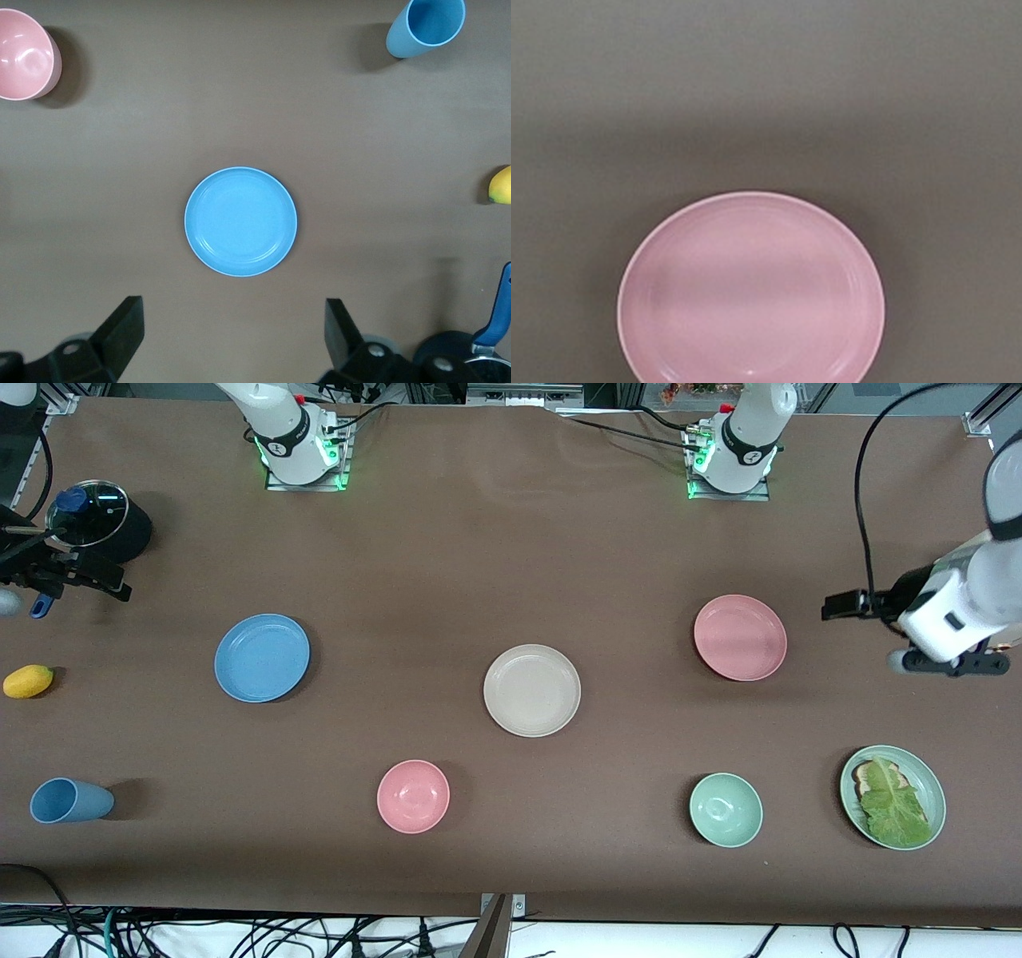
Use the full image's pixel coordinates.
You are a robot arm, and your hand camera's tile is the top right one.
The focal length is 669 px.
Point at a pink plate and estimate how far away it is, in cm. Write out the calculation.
Position in the image: (749, 311)
Opposite edges: (618, 313), (885, 313)
Size in pixels = 885 - 618 = 267 px
Real size ≈ 19.8 cm
Distance from the camera = focal length · real size / size in pixels = 669 · 19.8 / 267 = 49.6 cm
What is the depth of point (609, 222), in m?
0.487
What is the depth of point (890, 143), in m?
0.475
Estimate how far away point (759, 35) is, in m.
0.443
